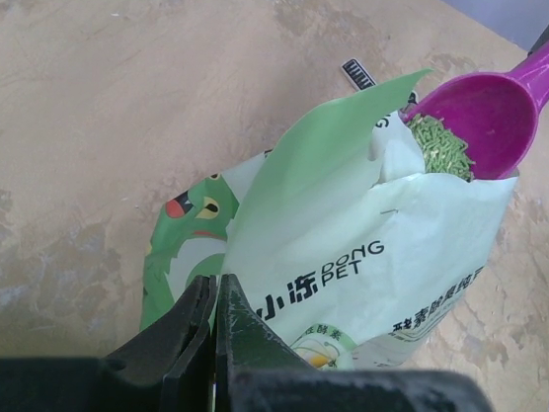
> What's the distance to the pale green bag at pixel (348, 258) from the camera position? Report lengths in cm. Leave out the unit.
18.6
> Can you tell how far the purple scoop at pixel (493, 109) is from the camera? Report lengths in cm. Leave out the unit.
23.5
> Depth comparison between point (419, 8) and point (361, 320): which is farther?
point (419, 8)
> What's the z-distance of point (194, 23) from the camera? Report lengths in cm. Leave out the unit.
45.5
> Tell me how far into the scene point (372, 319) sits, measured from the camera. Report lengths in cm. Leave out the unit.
19.8
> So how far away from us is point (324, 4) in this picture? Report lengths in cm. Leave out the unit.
51.6
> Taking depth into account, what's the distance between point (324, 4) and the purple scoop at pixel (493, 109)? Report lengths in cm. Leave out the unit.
34.4
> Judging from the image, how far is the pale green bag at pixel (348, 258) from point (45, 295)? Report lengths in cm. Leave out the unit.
25.6
